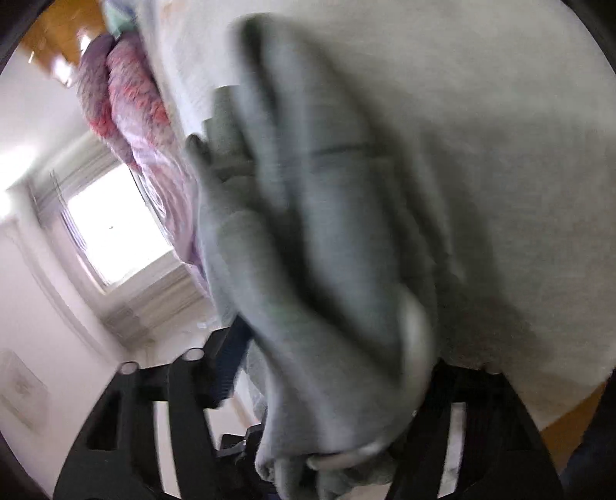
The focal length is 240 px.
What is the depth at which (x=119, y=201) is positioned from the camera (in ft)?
7.729

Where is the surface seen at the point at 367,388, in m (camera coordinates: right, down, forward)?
(0.018, 0.042, 0.062)

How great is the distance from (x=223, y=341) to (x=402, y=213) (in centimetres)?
7.9

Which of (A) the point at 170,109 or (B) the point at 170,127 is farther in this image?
(B) the point at 170,127

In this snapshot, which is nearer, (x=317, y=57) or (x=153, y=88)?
(x=317, y=57)

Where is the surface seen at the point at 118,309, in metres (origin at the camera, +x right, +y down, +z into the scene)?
(-2.702, 0.847, 2.487)

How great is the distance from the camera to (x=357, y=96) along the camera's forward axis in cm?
6.2

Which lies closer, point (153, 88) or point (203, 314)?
point (153, 88)

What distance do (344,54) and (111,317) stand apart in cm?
387.5

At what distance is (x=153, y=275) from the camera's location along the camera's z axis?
8.971 feet

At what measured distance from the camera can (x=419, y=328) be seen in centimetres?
6.6

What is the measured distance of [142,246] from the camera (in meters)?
2.733

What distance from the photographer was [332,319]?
7.6cm

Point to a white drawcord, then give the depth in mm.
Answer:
(415, 327), 66 mm

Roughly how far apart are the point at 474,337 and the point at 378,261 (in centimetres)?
5.5

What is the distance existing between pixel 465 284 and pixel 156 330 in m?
3.860

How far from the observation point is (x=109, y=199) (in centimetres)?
226.3

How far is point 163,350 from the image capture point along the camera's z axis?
272.7 cm
